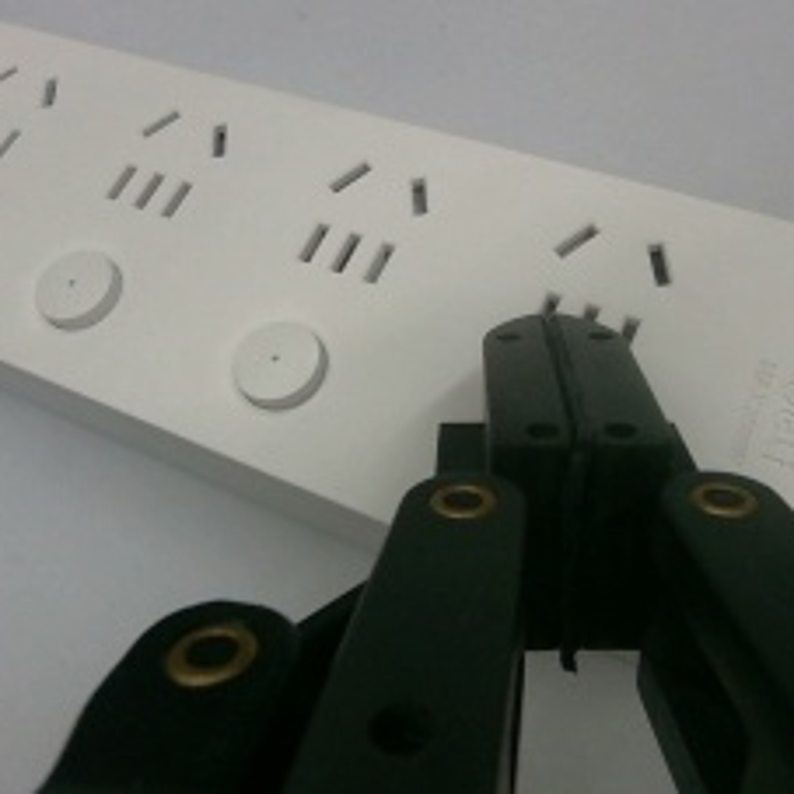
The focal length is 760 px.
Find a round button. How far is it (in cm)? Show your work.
Location: (278, 365)
Endpoints: (236, 365), (327, 365)
Size in the image = 327 - 236 = 91 px
True size ~ 1.5 cm
Distance = focal length * true size / size in the image = 760 * 1.5 / 91 = 12.5 cm
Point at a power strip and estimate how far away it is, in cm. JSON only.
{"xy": [218, 257], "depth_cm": 13.2}
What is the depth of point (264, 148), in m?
0.141
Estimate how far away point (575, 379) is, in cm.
9.3
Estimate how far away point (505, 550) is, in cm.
7.0
